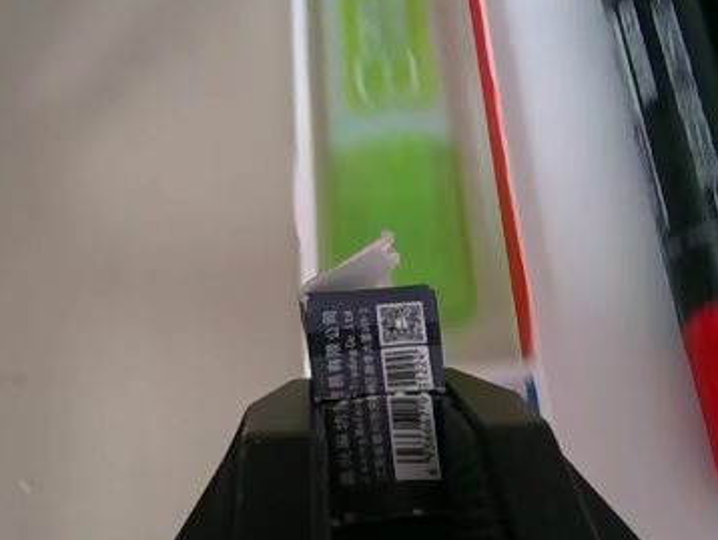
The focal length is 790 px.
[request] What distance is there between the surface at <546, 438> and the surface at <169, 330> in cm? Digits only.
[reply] 10.2
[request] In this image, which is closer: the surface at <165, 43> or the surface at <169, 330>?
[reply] surface at <169, 330>
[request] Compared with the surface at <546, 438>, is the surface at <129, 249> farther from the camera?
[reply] Yes.
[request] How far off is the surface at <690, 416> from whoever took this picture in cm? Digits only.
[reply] 14.9
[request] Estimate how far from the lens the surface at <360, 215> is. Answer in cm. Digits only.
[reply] 16.2
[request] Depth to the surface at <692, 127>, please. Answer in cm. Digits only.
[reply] 15.8
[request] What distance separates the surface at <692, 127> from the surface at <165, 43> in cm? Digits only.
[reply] 11.9
